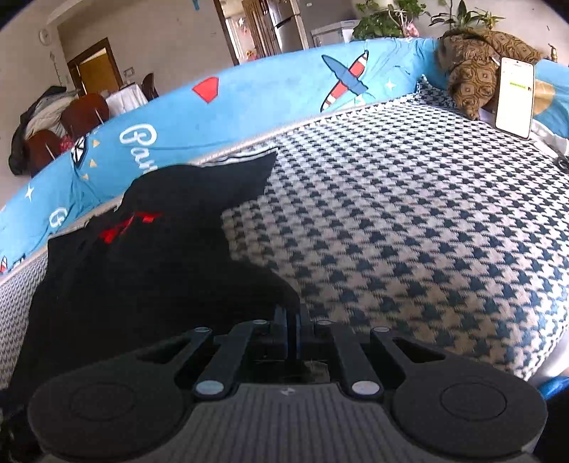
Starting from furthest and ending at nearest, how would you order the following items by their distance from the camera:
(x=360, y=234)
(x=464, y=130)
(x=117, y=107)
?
(x=117, y=107)
(x=464, y=130)
(x=360, y=234)

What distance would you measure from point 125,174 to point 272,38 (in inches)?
111.54

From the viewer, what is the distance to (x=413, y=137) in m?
0.365

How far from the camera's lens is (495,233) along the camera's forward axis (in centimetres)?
19.2

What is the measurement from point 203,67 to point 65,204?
3.886m

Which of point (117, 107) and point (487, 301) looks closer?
point (487, 301)

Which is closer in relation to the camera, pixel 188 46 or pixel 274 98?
pixel 274 98

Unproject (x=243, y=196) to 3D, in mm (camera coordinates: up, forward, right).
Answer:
(67, 345, -56)

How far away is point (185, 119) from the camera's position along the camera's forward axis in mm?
479

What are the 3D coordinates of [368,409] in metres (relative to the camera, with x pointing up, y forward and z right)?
(-0.035, 0.048, 0.018)

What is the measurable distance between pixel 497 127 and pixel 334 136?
0.321m

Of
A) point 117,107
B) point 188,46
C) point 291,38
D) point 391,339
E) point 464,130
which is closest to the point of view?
point 391,339

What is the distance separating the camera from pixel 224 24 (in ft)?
9.615

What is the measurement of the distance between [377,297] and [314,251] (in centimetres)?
7.9

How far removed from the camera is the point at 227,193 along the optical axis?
13.68 inches

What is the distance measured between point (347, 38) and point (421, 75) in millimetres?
1260

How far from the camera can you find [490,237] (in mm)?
191

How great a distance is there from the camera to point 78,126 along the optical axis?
1211mm

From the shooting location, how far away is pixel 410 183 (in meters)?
0.281

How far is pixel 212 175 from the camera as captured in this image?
0.400 metres

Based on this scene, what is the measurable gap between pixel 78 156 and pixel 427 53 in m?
0.877

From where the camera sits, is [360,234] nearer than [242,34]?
Yes

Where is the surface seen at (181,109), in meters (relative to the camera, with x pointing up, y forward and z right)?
(0.287, 0.471, -0.219)
